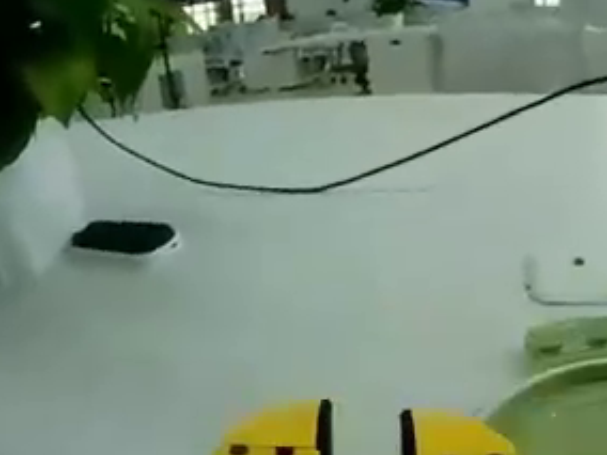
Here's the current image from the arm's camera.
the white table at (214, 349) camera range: 26 centimetres.
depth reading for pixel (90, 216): 48 centimetres.
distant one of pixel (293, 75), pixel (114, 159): Pixel (293, 75).
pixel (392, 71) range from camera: 271 centimetres.
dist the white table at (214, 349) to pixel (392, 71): 274 centimetres.
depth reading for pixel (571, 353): 19 centimetres.
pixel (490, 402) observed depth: 18 centimetres.
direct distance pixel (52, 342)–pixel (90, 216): 23 centimetres.
